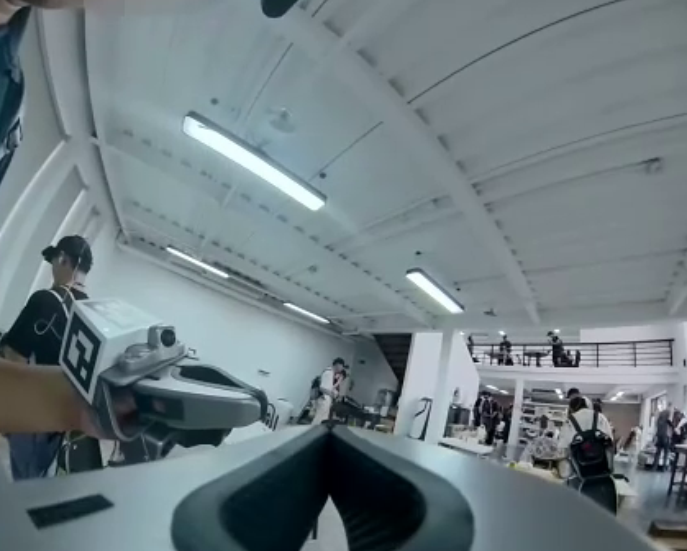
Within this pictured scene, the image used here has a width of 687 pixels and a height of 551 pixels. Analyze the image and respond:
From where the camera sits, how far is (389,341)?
5.35 metres

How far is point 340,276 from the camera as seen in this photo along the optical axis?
389.1 cm

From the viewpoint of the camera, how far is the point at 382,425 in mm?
4107

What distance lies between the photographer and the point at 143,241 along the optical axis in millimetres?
4149

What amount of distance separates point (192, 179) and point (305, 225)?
52.23 inches

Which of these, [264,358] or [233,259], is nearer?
[233,259]

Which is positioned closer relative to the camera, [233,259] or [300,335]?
[233,259]

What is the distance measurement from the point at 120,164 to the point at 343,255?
3.06m

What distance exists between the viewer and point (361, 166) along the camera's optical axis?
188.7cm

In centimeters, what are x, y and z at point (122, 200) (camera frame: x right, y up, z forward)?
(-319.8, 119.9, 286.8)

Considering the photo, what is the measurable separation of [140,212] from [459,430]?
646.7 centimetres

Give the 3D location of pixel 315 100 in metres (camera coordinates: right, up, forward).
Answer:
(-0.169, 1.131, 1.456)

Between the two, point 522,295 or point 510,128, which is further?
point 522,295

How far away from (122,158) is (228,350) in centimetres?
388.9

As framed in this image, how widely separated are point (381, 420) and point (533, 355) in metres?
5.03

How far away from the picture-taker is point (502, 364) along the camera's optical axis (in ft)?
20.69

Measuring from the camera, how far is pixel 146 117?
5.500ft

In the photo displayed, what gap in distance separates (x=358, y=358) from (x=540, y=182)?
5042mm

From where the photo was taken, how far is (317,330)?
5.64 metres

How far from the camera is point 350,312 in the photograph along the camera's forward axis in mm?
5049

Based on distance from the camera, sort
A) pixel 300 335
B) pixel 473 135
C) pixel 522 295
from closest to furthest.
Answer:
pixel 473 135
pixel 522 295
pixel 300 335

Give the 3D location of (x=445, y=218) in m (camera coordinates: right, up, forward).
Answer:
(0.917, 0.525, 2.173)

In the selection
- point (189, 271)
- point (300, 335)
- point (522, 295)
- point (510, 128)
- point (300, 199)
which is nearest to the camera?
point (510, 128)
